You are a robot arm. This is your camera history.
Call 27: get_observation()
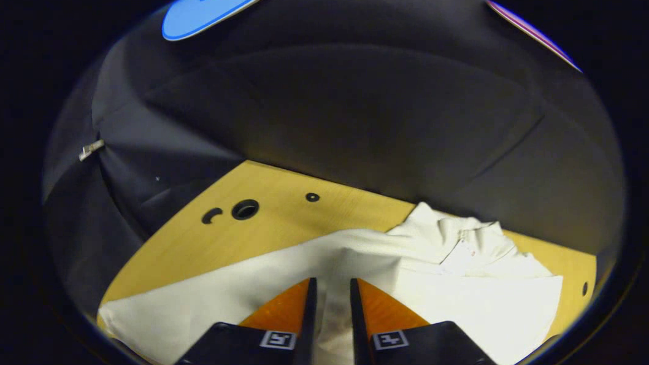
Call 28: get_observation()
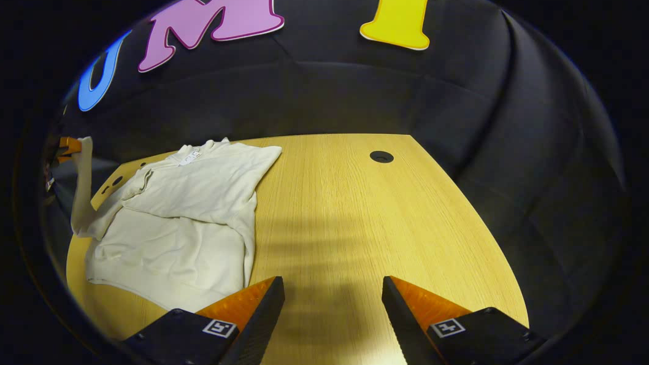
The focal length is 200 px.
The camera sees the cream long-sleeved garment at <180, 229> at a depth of 24.9 centimetres.
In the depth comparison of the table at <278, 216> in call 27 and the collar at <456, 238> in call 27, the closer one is the collar.
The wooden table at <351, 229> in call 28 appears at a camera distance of 27.1 centimetres.
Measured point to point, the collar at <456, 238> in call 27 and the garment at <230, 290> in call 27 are 32.6 centimetres apart.
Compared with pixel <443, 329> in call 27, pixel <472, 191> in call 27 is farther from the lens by 15.4 centimetres.
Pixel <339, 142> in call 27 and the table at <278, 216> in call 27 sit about 16.3 centimetres from each other.
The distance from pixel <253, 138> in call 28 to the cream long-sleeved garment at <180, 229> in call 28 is 34.7 centimetres.
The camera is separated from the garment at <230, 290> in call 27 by 20.7 centimetres.
